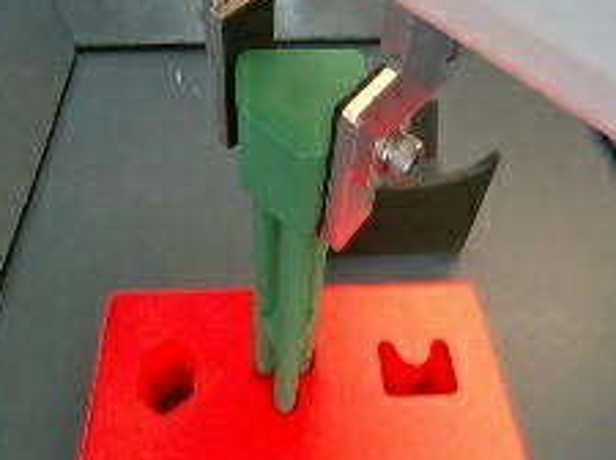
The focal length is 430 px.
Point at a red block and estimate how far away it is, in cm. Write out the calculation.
Position in the image: (401, 458)
Edge pixels: (83, 443), (521, 443)
Size in pixels = 521 - 83 = 438 px
Physical size ≈ 22.8 cm
Distance = focal length × physical size / size in pixels = 430 × 22.8 / 438 = 22.4 cm
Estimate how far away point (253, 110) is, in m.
0.126
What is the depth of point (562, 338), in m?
0.307
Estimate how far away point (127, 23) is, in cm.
47.6
